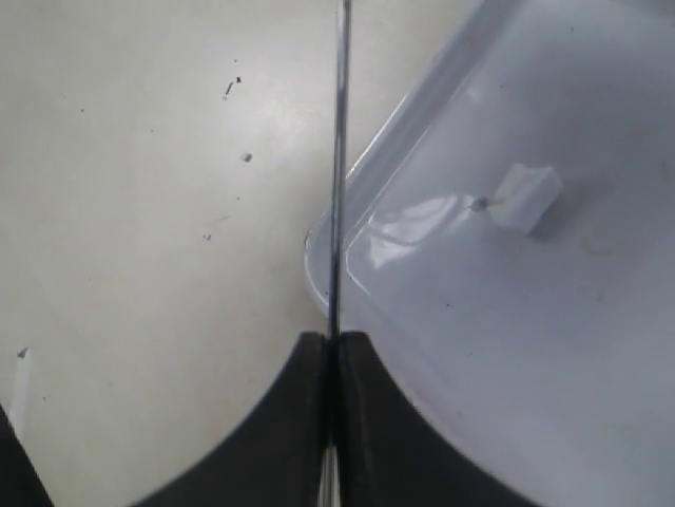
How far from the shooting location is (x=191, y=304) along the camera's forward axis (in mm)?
307

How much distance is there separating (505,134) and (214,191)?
17.1cm

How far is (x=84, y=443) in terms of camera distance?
0.341 metres

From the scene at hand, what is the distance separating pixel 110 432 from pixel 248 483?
31.1 cm

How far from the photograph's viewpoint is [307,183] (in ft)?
0.898

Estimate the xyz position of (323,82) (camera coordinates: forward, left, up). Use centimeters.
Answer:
(27.8, 0.7, 7.9)

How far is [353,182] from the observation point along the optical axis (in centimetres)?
24.6

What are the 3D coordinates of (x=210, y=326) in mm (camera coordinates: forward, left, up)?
(296, 71, -54)

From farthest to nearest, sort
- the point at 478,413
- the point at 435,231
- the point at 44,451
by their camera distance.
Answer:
the point at 44,451 → the point at 435,231 → the point at 478,413

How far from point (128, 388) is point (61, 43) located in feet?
0.954

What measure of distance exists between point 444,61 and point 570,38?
5.0 centimetres

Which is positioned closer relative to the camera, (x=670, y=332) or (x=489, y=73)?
(x=670, y=332)

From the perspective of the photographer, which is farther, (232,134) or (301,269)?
(232,134)

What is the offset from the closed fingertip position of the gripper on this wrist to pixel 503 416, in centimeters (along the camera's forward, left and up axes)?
(8.2, -6.5, -4.0)

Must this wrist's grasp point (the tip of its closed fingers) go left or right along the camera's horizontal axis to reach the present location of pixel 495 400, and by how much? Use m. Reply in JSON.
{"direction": "right", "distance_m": 0.063}

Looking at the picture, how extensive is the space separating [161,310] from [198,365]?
0.152 feet

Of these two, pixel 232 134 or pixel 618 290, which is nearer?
pixel 618 290

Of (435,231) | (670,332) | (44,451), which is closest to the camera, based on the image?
(670,332)

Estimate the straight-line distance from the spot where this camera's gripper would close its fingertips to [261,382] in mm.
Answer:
162

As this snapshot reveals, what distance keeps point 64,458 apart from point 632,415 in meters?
0.341

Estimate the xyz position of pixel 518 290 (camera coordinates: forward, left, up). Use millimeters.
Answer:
(206, -72, -23)

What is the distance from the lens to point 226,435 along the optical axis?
0.278 m

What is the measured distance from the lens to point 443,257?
0.736ft

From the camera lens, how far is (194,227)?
315 millimetres

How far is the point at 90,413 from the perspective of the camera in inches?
13.47

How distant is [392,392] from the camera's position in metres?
0.089

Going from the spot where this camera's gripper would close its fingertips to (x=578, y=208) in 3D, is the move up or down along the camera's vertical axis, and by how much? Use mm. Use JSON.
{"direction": "up", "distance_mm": 41}
